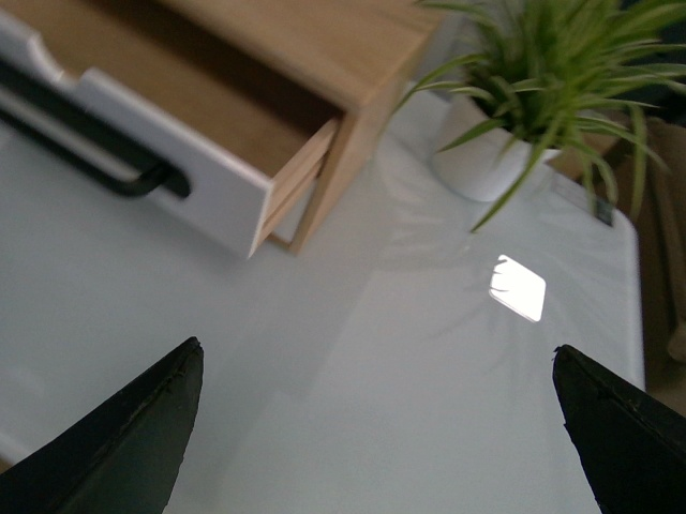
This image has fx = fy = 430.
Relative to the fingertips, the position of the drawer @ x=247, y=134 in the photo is higher.
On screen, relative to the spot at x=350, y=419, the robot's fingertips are higher.
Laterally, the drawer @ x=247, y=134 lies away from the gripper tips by 9.4 centimetres left.
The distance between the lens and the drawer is 37.5 centimetres.
